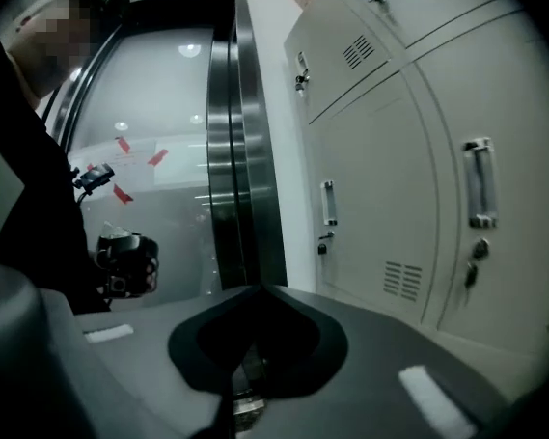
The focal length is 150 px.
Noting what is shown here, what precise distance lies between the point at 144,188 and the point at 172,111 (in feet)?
0.97

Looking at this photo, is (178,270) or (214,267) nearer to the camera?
(178,270)

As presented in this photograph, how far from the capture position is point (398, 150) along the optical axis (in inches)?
7.29

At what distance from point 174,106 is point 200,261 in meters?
0.59

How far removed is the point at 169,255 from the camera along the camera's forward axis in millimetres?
446

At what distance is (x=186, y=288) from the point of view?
502 mm

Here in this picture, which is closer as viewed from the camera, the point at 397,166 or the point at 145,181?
the point at 397,166

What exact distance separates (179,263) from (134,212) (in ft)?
0.82

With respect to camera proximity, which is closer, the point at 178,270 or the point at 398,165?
the point at 398,165

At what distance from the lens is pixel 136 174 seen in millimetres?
374

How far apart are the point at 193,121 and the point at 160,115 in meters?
0.12

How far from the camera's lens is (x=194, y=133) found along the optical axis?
1.448 feet

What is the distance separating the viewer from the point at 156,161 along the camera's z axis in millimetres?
402

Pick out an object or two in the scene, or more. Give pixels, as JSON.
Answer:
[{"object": "locker fronts", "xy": [393, 204]}]

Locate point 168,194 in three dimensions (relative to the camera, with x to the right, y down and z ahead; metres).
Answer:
(-0.378, -0.089, 0.444)

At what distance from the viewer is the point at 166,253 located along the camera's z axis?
44.1cm

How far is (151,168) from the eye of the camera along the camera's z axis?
399 mm

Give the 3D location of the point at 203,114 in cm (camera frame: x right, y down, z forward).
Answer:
(-26.2, -39.2, 43.5)
